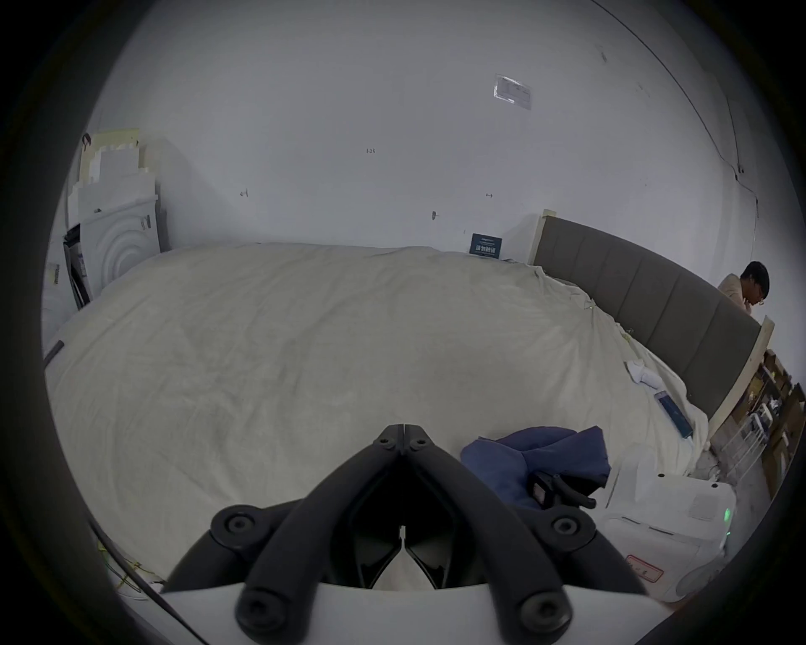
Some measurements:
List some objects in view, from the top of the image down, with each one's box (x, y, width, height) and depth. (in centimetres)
- dark blue sign: [469, 233, 33, 26]; 118.5 cm
- blue cloth: [461, 426, 149, 84]; 20.8 cm

